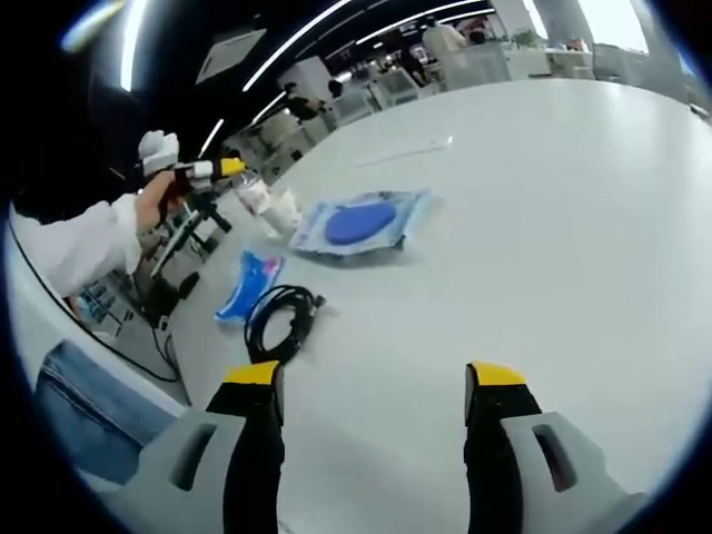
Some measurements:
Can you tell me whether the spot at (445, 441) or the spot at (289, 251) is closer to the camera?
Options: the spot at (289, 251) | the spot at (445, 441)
the spot at (445, 441)
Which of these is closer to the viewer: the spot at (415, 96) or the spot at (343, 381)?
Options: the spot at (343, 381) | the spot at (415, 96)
the spot at (343, 381)
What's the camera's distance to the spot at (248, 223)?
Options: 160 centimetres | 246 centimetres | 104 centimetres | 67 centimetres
67 centimetres
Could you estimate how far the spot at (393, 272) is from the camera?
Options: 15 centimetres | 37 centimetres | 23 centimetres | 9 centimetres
23 centimetres
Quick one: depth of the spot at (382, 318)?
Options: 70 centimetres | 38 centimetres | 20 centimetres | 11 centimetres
20 centimetres
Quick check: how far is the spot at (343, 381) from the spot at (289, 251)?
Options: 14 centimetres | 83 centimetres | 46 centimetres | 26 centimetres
26 centimetres
